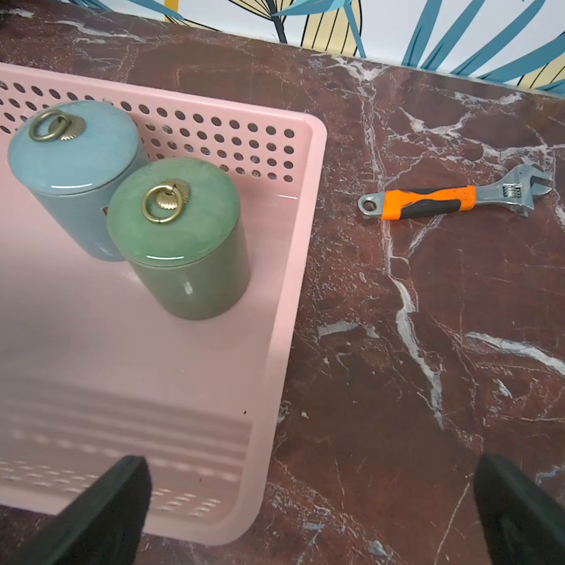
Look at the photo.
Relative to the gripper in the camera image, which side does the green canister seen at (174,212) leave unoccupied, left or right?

Right.

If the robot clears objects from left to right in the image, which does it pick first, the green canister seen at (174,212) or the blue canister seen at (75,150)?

The blue canister.

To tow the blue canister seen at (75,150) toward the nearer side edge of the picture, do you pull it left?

Yes.

